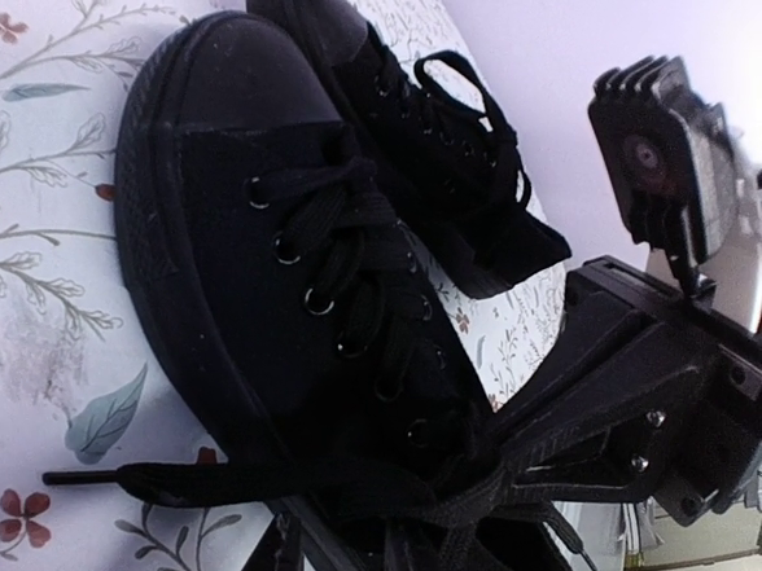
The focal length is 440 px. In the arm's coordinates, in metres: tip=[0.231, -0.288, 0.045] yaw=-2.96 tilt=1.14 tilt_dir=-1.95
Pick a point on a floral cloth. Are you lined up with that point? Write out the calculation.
Floral cloth: pixel (49, 381)
Where the gripper would land if lowered vertically: (236, 518)
Gap right in the picture: about -0.060 m
Gap up in the picture: about 0.029 m
Picture right, in the arm's axes = (cos(yaw), sin(yaw)) = (cos(-2.96), sin(-2.96)) = (-0.984, -0.181)
Picture up, in the arm's axes = (-sin(yaw), cos(yaw)) = (0.181, -0.984)
Move = gap right * picture right + gap up * picture up = -0.060 * (-0.984, -0.181) + 0.029 * (0.181, -0.984) = (0.064, -0.018) m
Goal = tip + move = (0.231, -0.288) + (0.064, -0.018) = (0.295, -0.306) m
Distance to move = sqrt(0.064^2 + (-0.018)^2) = 0.066 m
Lined up (within 0.02 m)? 0.066 >= 0.02, so no
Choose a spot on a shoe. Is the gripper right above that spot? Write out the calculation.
Shoe: pixel (472, 220)
Where the gripper would land if lowered vertically: (236, 518)
Gap right in the picture: about 0.104 m
Gap up in the picture: about 0.144 m
Picture right, in the arm's axes = (cos(yaw), sin(yaw)) = (cos(-2.96), sin(-2.96)) = (-0.984, -0.181)
Picture up, in the arm's axes = (-sin(yaw), cos(yaw)) = (0.181, -0.984)
Move = gap right * picture right + gap up * picture up = 0.104 * (-0.984, -0.181) + 0.144 * (0.181, -0.984) = (-0.076, -0.161) m
Goal = tip + move = (0.231, -0.288) + (-0.076, -0.161) = (0.155, -0.449) m
Distance to move = sqrt((-0.076)^2 + (-0.161)^2) = 0.178 m
Lined up (within 0.02 m)? 0.178 >= 0.02, so no
